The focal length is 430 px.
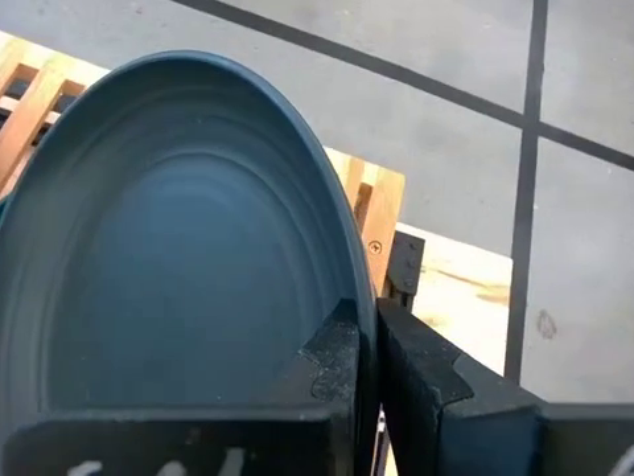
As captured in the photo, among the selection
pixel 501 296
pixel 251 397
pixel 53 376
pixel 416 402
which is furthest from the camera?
pixel 501 296

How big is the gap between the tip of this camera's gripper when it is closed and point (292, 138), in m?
0.05

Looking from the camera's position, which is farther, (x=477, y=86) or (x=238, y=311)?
(x=477, y=86)

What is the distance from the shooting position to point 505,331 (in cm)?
44.3

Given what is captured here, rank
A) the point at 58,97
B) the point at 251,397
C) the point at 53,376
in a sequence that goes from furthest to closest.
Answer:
the point at 58,97
the point at 53,376
the point at 251,397

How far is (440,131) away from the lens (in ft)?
4.81

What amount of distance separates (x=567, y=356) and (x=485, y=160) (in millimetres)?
688

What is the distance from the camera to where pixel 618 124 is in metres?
1.66

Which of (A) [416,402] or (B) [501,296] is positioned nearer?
(A) [416,402]

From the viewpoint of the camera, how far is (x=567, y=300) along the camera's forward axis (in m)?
1.36

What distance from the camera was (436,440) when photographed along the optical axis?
6.2 centimetres

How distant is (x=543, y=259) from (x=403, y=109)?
2.266 feet

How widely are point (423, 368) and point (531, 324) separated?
1.42m

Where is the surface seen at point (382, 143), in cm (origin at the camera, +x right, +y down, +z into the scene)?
(21.6, -31.0, 140.1)

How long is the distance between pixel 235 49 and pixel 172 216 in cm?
139.9

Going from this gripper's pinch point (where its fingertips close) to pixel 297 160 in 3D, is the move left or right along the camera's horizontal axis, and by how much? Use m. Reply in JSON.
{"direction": "left", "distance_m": 0.019}

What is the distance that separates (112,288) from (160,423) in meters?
0.15

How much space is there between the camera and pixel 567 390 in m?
1.26

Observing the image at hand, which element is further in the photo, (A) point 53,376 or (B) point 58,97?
(B) point 58,97

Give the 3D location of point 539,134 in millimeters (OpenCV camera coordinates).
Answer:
(827, -385, 1553)

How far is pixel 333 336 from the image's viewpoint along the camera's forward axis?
81mm

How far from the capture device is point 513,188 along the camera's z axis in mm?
1452

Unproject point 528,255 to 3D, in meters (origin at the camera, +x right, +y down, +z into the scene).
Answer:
(0.700, 0.059, 1.381)

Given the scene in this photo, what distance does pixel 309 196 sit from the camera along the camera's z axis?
0.12 metres

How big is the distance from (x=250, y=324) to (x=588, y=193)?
171.9cm

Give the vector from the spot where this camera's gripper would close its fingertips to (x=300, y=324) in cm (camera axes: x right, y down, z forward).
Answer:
(-1.9, 0.5, 1.5)

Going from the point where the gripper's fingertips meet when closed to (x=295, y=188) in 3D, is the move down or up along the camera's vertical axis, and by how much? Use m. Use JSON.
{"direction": "up", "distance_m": 0.034}
